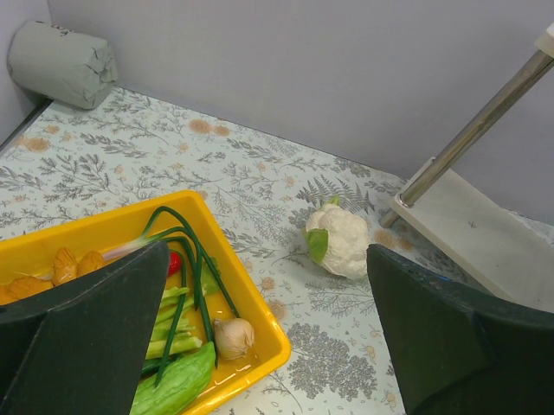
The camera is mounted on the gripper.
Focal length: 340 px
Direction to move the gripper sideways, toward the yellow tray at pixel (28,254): left.
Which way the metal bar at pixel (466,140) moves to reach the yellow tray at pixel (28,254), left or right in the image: left.
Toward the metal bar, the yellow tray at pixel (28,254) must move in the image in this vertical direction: up.
